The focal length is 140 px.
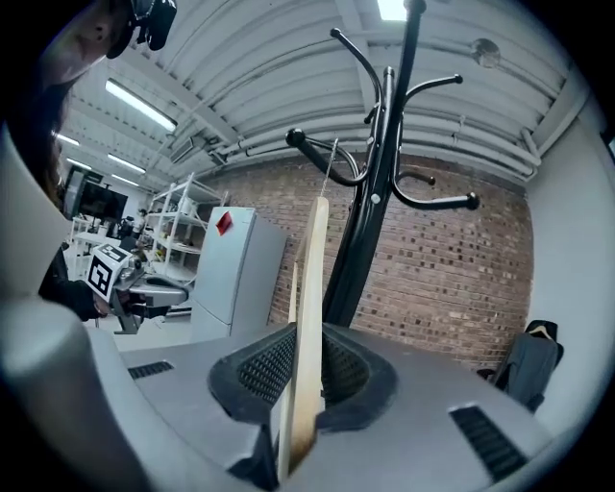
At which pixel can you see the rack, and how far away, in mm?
[370, 208], 178 mm

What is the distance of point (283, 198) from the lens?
1598 millimetres

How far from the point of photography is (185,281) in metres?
1.560

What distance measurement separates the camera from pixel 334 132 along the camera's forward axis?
3.941 feet

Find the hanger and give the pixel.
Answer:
[306,316]

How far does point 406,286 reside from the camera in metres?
1.012

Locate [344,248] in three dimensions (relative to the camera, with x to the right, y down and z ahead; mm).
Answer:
(50, 3, 197)

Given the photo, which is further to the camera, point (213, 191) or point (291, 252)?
point (213, 191)

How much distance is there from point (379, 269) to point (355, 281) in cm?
108.0

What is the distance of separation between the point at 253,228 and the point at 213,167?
222.3 cm

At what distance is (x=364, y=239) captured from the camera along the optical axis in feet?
0.599

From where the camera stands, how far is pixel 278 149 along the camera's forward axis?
5.046 feet

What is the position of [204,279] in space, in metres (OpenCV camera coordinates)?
(-0.834, 0.265, 1.005)

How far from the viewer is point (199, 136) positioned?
168.9 cm

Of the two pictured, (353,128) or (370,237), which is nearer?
(370,237)

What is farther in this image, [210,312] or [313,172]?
[313,172]

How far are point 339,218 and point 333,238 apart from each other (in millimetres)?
198

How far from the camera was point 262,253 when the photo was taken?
111.7 cm

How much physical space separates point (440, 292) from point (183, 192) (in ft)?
10.474
